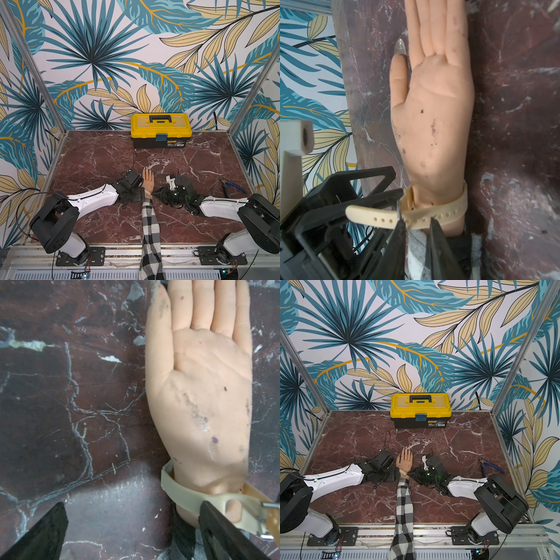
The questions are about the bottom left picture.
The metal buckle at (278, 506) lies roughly 3.1 inches from the fingertips.
